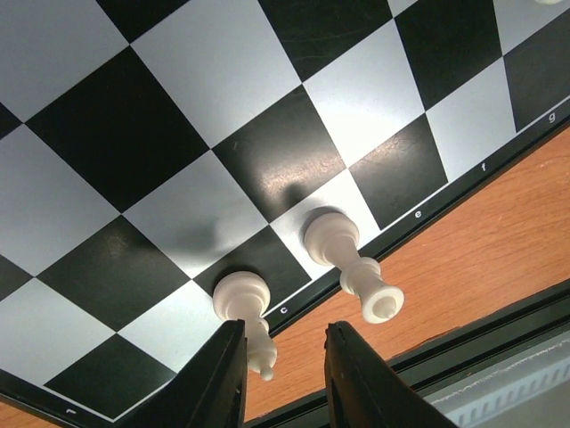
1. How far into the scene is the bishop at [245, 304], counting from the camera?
11.2 centimetres.
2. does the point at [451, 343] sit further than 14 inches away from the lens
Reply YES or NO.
NO.
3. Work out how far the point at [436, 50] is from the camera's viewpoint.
10.5 centimetres.
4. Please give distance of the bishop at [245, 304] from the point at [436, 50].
9.9 centimetres.
